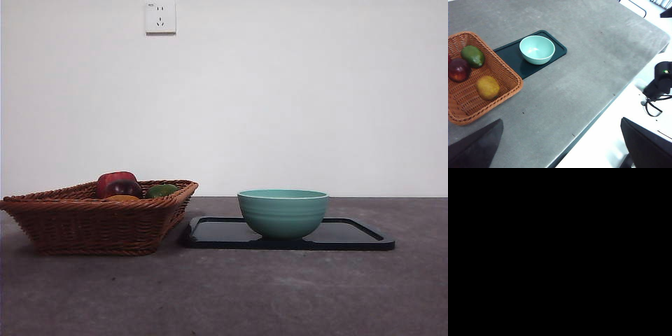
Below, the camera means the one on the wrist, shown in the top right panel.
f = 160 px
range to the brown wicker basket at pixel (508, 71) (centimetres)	46.3
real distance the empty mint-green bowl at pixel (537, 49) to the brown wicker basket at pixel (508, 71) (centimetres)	18.8
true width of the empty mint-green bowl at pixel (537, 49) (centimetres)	12.5
